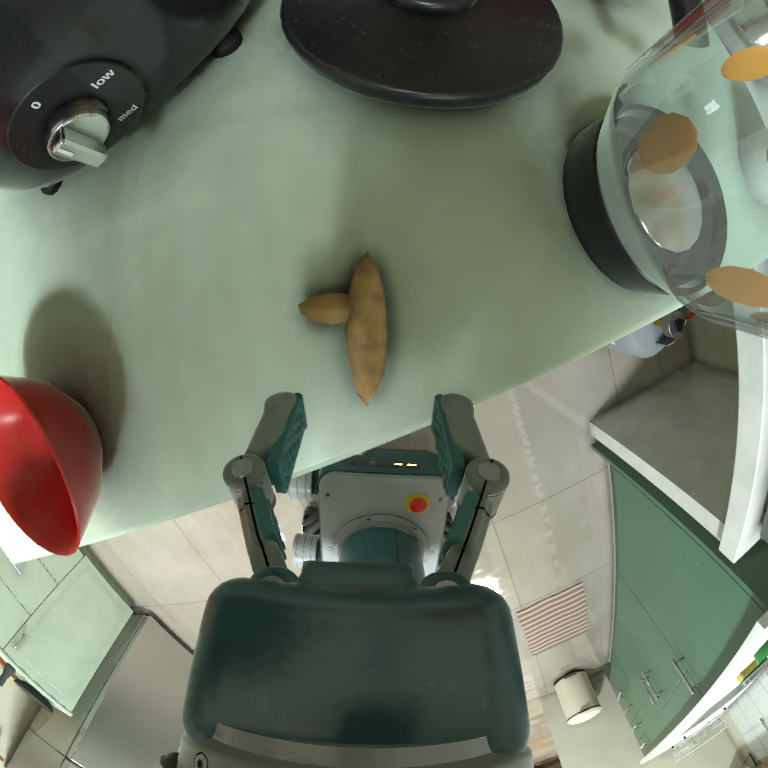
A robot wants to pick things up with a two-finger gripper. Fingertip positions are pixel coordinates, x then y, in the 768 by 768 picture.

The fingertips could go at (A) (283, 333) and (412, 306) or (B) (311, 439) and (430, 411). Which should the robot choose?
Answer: A

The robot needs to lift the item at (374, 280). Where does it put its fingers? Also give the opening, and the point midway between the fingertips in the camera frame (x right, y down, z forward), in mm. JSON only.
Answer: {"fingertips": [[295, 287], [409, 364]], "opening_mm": 64, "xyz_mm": [-14, -27, 157]}

